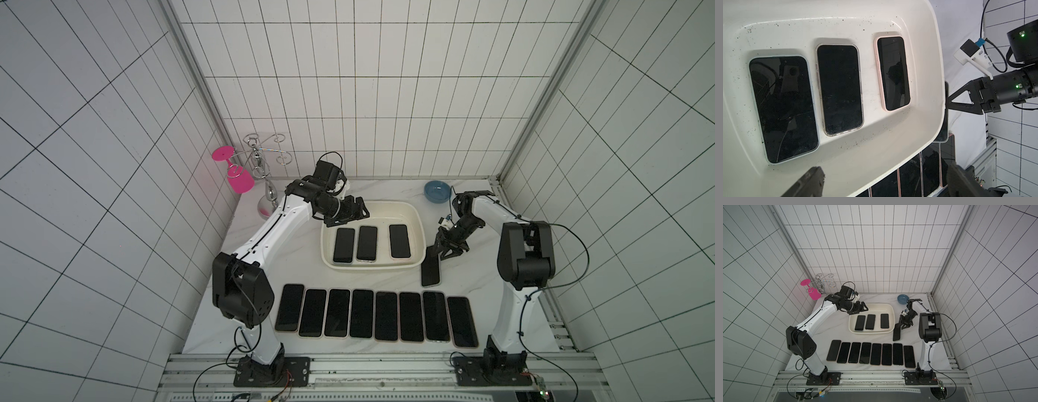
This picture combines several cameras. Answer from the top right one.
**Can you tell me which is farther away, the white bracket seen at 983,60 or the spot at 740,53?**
Of the white bracket seen at 983,60 and the spot at 740,53, the one farther from the camera is the white bracket seen at 983,60.

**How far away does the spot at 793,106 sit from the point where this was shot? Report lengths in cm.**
The z-distance from the camera to the spot at 793,106 is 22.2 cm.

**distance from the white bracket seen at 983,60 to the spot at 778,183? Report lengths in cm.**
Measured in 3D, the distance from the white bracket seen at 983,60 to the spot at 778,183 is 40.9 cm.

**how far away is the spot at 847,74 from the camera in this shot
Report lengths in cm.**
Relative to the camera, the spot at 847,74 sits at a depth of 26.8 cm.

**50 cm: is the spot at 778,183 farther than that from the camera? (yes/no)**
No

